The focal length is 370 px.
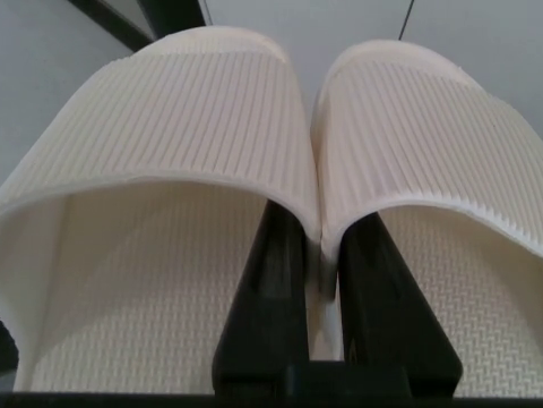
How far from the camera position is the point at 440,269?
15.2 cm

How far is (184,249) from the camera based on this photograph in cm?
15.9

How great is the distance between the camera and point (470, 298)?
146 mm

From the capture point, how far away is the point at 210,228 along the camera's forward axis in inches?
6.30

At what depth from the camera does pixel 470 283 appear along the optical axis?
149 mm

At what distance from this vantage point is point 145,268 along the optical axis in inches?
6.15

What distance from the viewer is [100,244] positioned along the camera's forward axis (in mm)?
157

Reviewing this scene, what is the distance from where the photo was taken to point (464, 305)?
14.4 centimetres
